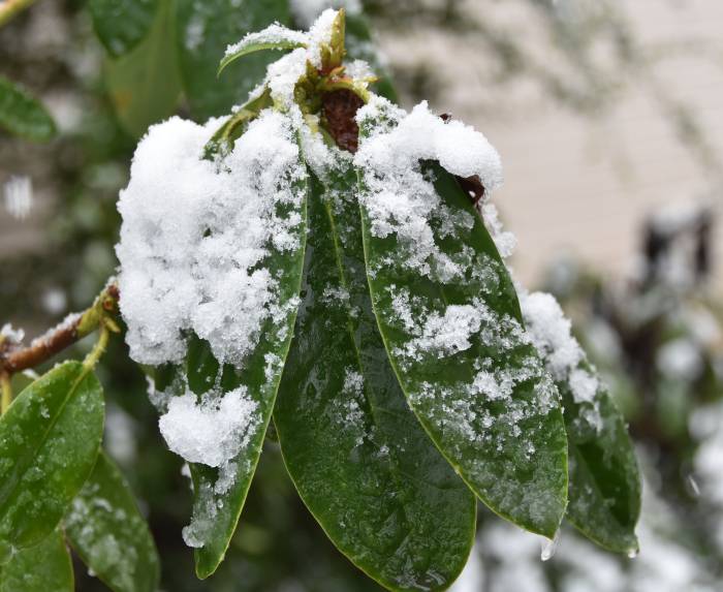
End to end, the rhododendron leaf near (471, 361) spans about 11cm.
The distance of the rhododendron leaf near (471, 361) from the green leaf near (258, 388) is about 5cm.
